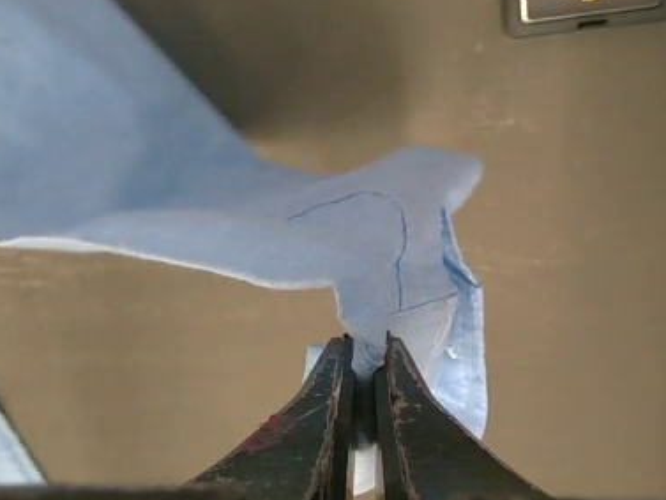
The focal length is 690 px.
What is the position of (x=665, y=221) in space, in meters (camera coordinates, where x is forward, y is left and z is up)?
(0.317, -0.158, 0.013)

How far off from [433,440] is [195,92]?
0.251m

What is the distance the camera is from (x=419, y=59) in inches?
11.65

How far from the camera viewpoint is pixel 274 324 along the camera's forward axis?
358 millimetres

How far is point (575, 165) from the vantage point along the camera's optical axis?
12.22 inches

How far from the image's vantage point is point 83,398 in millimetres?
386

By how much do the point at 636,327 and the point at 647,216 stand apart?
0.202 ft

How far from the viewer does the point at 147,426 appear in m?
0.391

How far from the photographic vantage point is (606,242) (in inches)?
12.76

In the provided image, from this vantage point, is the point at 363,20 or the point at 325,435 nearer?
the point at 325,435

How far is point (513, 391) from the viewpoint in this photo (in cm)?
36.3

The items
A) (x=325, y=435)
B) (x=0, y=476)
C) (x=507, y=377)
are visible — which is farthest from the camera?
(x=0, y=476)

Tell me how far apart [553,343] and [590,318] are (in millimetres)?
23

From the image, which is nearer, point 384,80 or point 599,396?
point 384,80

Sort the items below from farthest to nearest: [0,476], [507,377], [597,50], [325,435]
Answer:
1. [0,476]
2. [507,377]
3. [597,50]
4. [325,435]

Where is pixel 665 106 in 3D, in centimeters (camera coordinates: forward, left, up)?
(29.6, -14.8, 6.4)

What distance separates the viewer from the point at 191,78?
0.310m

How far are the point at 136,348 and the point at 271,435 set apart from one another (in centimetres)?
29.7

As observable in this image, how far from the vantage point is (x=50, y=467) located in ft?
1.336

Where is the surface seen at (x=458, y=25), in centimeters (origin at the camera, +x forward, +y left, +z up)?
(29.0, -5.3, 9.5)

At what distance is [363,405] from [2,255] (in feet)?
1.001

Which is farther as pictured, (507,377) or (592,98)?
(507,377)

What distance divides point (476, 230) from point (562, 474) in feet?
0.522
